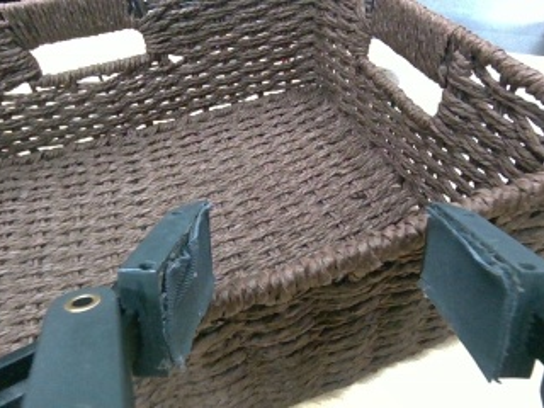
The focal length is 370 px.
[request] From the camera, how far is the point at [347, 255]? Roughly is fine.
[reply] Maybe 4 in.
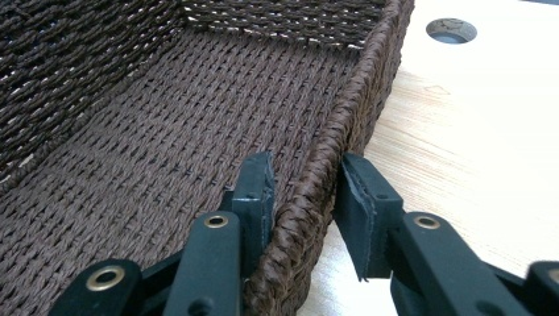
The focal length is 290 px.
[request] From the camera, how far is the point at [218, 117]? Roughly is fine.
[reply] Maybe 10 in.
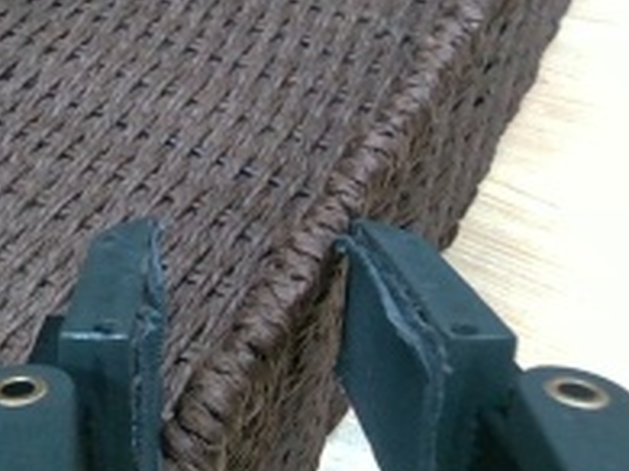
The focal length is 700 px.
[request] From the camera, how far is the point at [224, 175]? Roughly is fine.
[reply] Maybe 10 in.
